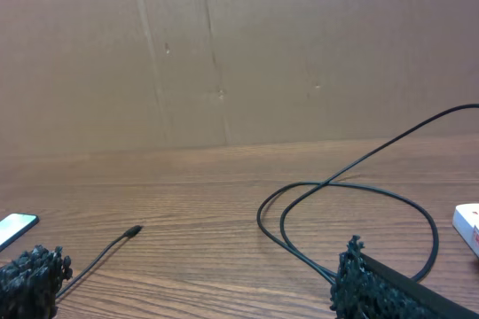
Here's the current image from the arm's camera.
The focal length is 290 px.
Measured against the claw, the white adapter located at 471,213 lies right.
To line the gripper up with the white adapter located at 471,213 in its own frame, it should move 11.4 inches to the right and 4.4 inches down.
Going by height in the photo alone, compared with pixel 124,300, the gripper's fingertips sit higher.
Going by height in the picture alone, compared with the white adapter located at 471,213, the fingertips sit lower.
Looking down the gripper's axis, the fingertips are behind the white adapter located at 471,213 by 7.4 inches.
